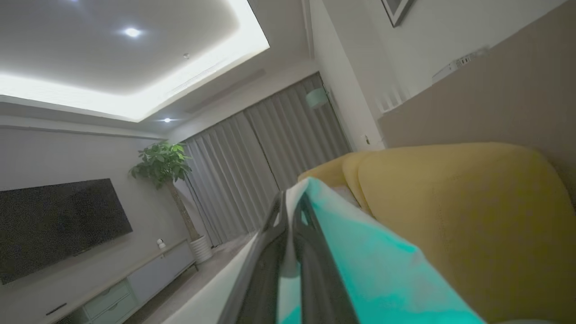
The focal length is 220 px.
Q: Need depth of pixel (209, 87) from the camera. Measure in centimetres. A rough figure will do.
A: The camera is 343 cm from pixel (209, 87).
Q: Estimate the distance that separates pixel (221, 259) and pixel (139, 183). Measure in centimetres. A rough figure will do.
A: I'd say 163 cm.
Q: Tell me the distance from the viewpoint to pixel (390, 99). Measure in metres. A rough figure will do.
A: About 1.77 m from the camera.
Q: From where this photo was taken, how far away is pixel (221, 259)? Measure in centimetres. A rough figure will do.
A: It's 323 cm away.
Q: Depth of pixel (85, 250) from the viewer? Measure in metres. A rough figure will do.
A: 2.19 m, roughly.
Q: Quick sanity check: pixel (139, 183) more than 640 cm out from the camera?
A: No
